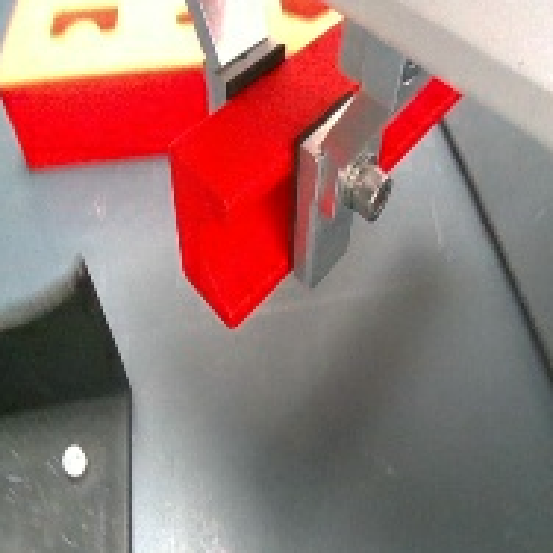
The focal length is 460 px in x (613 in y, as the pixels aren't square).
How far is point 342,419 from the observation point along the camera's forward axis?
0.220 metres

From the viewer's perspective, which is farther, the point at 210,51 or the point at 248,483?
the point at 248,483

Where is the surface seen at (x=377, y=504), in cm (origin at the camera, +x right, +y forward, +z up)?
(4.5, 20.1, -7.6)

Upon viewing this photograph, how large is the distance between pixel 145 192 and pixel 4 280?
91mm

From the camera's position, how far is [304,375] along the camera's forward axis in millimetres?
231

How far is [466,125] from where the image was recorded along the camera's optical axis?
0.995 ft

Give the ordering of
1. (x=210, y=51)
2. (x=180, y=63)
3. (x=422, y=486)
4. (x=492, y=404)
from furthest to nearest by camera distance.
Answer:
(x=180, y=63), (x=492, y=404), (x=422, y=486), (x=210, y=51)

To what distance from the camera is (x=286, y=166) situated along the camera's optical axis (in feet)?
0.397

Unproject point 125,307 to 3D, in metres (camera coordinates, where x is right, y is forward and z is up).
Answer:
(-0.083, 0.249, -0.013)

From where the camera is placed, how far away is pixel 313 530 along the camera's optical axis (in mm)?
195

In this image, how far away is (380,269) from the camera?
0.264 m

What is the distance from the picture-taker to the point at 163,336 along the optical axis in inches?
9.47

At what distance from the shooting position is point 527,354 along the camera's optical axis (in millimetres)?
238

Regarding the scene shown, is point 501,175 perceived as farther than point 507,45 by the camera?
Yes

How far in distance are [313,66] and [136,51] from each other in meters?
0.175

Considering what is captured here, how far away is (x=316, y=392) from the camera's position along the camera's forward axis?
0.743 feet

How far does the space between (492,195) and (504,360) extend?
7.9cm

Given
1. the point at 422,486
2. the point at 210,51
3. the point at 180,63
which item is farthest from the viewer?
the point at 180,63

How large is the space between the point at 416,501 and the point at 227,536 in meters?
0.084

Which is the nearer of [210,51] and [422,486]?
[210,51]

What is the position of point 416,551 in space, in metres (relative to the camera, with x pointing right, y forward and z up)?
(0.059, 0.191, -0.088)

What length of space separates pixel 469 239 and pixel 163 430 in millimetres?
192

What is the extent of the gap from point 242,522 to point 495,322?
15.5 cm
